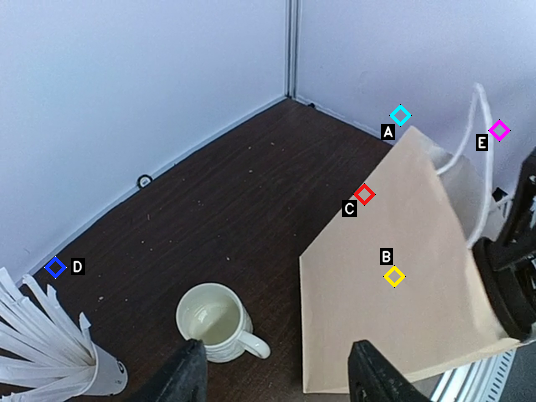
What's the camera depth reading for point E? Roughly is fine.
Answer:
51 cm
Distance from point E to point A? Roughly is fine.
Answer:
27 cm
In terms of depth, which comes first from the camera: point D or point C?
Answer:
point C
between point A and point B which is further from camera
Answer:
point A
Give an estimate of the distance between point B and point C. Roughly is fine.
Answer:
11 cm
